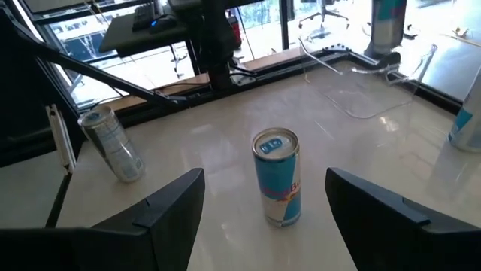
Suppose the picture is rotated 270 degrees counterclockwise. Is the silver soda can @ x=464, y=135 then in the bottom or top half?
bottom
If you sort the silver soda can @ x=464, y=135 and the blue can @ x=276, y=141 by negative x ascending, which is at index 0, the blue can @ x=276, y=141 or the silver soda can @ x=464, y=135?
the silver soda can
